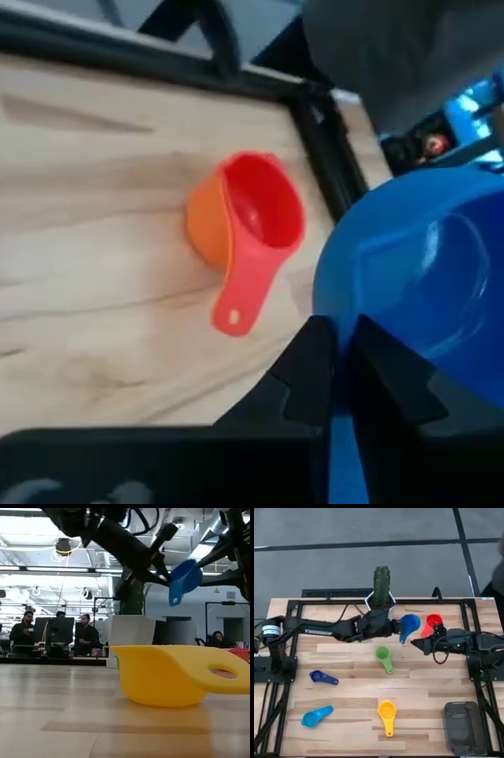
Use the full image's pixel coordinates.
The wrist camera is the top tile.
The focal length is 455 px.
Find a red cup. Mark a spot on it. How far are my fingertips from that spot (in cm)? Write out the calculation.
Where the fingertips would meet: pixel (337, 337), depth ≈ 11.0 cm
Red cup: pixel (261, 221), depth ≈ 37.9 cm
Ahead = object depth - fingertip depth = 37.9 - 11.0 = 26.9 cm
Right of the fingertips ≈ -3.8 cm
Down from the fingertips ≈ -4.9 cm
Total distance = sqrt(ahead^2 + right^2 + down^2) = sqrt(26.9^2 + (-3.8)^2 + (-4.9)^2) = 27.6 cm
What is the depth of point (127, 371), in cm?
26.8
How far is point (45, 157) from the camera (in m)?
0.279
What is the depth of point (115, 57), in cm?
33.1
